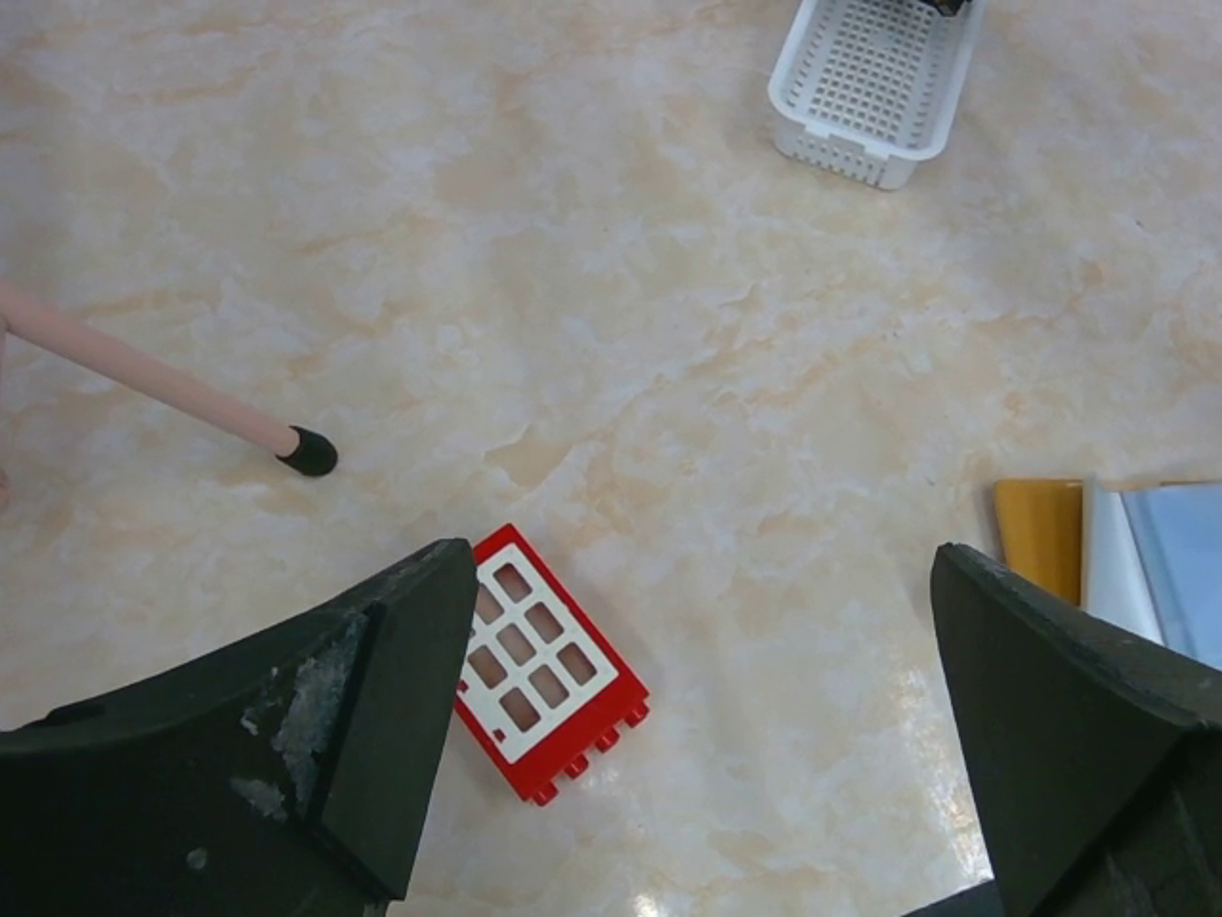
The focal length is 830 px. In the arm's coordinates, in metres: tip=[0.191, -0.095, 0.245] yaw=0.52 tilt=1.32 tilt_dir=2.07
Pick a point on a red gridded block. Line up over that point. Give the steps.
Red gridded block: pixel (550, 688)
Going straight down, the gripper lands at: (639, 733)
Gap right in the image: about -0.036 m
Gap up in the image: about 0.013 m
Image right, in the arm's axes = (cos(yaw), sin(yaw)) = (cos(0.52), sin(0.52)) = (0.868, 0.497)
Image up, in the arm's axes = (-sin(yaw), cos(yaw)) = (-0.497, 0.868)
Move = gap right * image right + gap up * image up = -0.036 * (0.868, 0.497) + 0.013 * (-0.497, 0.868) = (-0.038, -0.007) m
New position = tip + move = (0.191, -0.095) + (-0.038, -0.007) = (0.153, -0.102) m
Length of the move = sqrt((-0.038)^2 + (-0.007)^2) = 0.039 m
Already lined up (within 0.02 m)? 0.039 >= 0.02, so no
